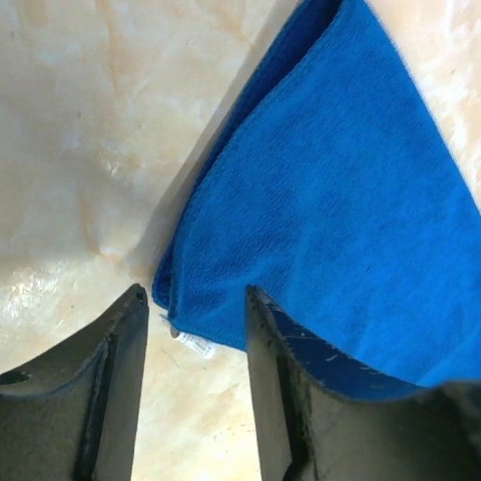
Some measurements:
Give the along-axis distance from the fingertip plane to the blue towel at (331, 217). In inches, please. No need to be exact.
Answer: 3 inches
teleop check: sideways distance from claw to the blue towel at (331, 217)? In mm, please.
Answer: Right by 69 millimeters
